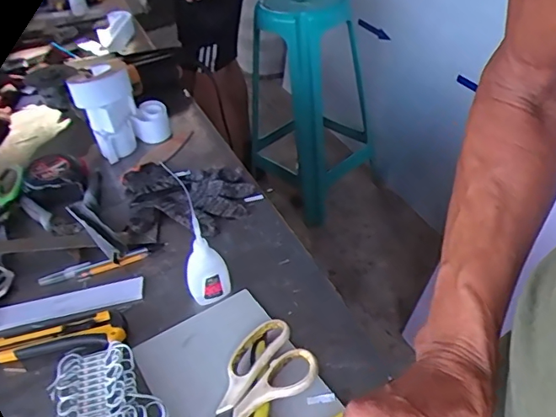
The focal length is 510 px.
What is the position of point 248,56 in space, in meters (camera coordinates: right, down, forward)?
(-0.118, -0.618, 2.087)

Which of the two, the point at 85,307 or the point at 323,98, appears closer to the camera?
the point at 85,307

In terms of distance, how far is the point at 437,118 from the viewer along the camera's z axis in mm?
1956

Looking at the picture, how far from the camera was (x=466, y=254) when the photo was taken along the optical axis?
1.138 feet

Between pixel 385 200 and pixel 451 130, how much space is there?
37.3cm

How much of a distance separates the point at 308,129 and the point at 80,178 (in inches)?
41.30

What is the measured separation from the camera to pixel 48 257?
0.637 meters

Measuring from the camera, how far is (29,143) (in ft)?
2.840

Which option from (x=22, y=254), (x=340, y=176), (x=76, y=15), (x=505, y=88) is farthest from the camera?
(x=340, y=176)

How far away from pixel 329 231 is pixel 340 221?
71 mm

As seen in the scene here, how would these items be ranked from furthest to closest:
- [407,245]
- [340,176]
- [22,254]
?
[340,176]
[407,245]
[22,254]

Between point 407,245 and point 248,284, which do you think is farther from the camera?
point 407,245

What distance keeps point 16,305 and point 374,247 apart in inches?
49.00

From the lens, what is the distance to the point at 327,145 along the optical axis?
1.783m

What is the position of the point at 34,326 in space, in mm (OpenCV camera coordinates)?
(-267, 129, 559)

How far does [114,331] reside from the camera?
1.703ft

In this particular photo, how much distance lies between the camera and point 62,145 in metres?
0.900

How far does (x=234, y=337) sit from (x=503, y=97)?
0.334 meters

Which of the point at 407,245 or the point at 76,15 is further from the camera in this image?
the point at 407,245

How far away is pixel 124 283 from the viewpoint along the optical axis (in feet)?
1.938

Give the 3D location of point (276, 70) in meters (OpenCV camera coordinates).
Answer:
(-0.006, -0.695, 2.575)

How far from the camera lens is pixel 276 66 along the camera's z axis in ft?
8.323

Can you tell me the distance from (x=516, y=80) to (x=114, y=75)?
596mm
